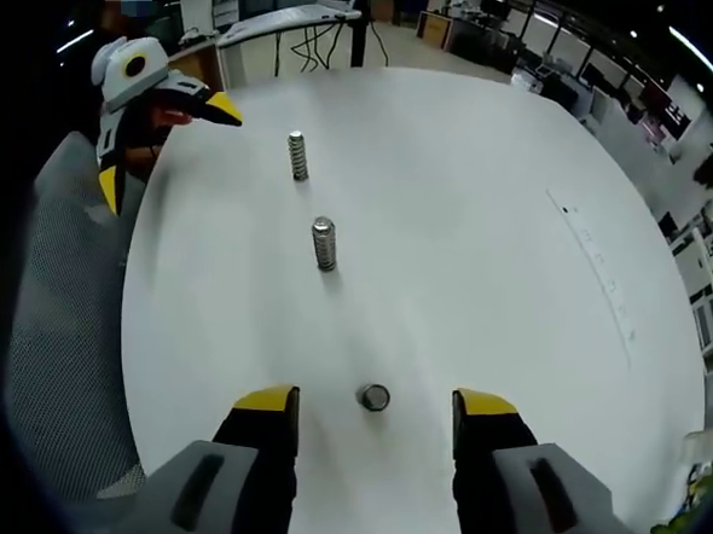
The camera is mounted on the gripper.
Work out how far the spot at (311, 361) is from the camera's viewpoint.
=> 18.0 centimetres
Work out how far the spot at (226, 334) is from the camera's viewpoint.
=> 18.5 centimetres
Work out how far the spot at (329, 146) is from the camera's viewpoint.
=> 29.6 centimetres
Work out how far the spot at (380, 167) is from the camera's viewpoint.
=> 28.0 centimetres
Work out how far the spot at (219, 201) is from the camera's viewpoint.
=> 25.0 centimetres
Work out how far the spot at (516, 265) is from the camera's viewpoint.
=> 22.8 centimetres
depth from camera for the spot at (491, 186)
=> 28.1 centimetres
